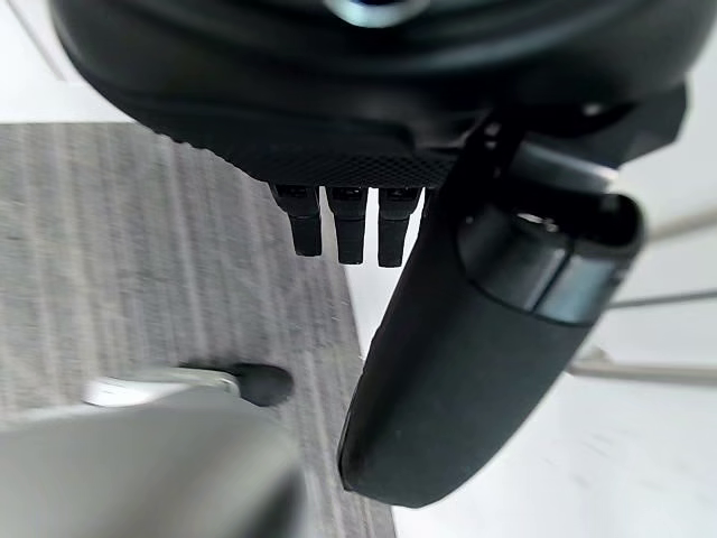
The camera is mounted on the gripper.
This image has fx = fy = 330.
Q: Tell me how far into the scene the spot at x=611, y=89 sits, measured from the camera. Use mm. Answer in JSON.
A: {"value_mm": 42}
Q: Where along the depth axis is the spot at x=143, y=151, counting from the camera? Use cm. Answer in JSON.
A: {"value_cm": 57.5}
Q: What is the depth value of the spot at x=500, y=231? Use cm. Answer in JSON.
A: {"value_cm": 4.1}
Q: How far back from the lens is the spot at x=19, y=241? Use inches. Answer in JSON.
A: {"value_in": 19.8}
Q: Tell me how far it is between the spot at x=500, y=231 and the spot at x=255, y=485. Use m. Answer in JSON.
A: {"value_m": 0.157}
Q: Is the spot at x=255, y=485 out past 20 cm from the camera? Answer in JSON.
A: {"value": false}
